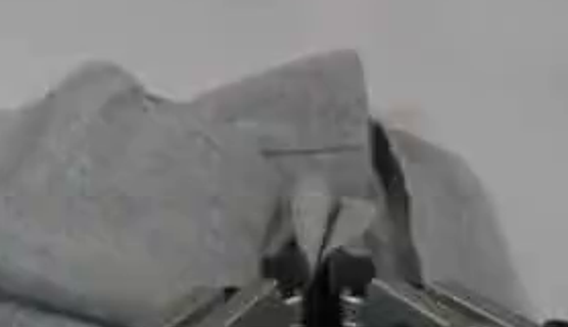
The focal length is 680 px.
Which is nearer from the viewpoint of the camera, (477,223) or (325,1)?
(477,223)

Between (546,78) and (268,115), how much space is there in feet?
0.593

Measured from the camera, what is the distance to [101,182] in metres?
0.250

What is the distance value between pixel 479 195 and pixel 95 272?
148 mm

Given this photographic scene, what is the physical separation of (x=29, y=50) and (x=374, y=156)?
181mm

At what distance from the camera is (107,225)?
0.764ft

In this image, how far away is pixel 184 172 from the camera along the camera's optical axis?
258 millimetres

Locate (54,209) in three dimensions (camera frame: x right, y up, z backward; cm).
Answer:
(-8.0, -1.6, -23.7)

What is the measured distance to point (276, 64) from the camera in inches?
13.87

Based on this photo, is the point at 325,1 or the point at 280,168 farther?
the point at 325,1

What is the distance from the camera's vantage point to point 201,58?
348 millimetres

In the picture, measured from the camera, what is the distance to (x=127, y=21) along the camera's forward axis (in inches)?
14.72

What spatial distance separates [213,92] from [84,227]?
0.093m

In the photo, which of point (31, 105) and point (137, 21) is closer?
point (31, 105)

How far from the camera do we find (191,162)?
263 millimetres

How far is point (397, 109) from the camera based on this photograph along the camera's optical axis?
0.330 metres

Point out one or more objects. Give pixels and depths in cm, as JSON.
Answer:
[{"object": "fabric", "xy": [48, 189], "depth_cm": 24.5}]

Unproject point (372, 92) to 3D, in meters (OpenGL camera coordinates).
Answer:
(0.045, 0.036, -0.340)
